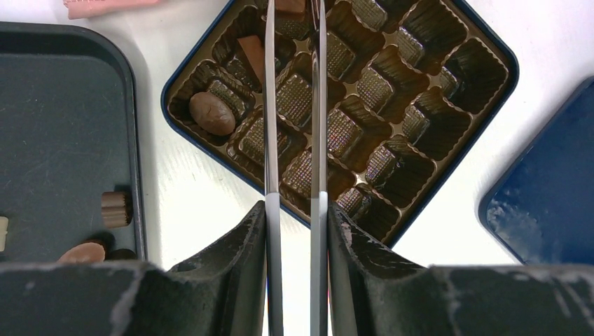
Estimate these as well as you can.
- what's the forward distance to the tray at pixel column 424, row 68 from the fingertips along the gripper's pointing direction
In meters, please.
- About 0.124 meters along the axis.
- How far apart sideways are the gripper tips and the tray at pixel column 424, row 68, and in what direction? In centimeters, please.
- Close to 9.6 centimeters to the right.
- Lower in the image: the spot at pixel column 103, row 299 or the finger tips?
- The spot at pixel column 103, row 299 is lower in the image.
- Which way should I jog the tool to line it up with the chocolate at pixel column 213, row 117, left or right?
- Confirmed: left.
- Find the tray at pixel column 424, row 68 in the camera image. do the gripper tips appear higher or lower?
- In the camera image, the gripper tips appear lower than the tray at pixel column 424, row 68.
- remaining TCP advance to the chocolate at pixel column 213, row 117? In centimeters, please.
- The chocolate at pixel column 213, row 117 is 8.4 centimeters ahead.
